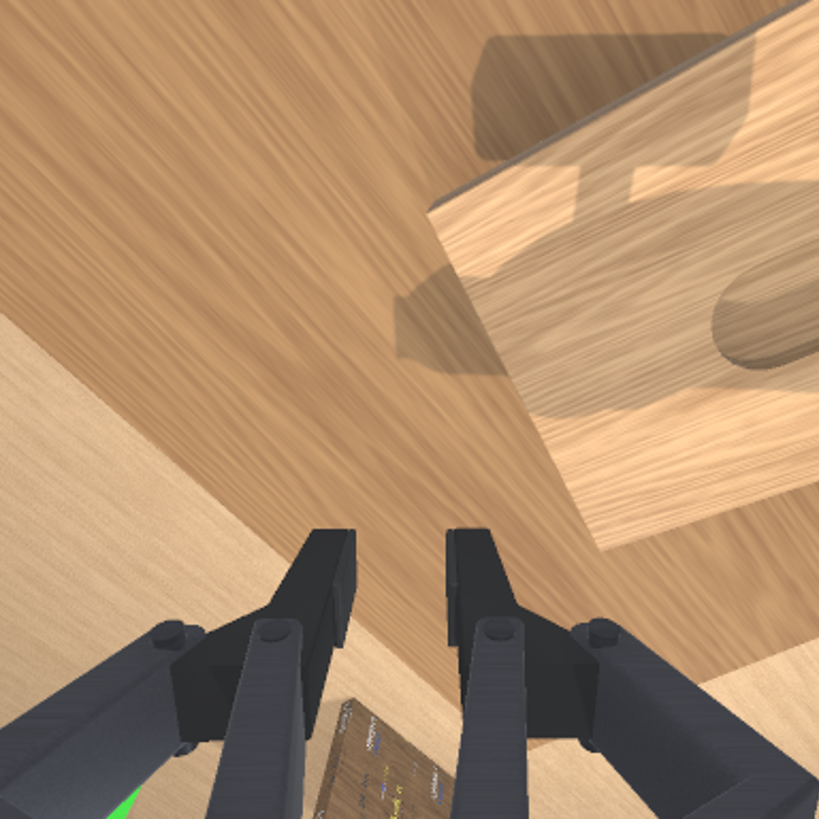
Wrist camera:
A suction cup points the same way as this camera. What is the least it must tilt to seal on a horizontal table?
29°
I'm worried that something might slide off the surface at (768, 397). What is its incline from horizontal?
0°
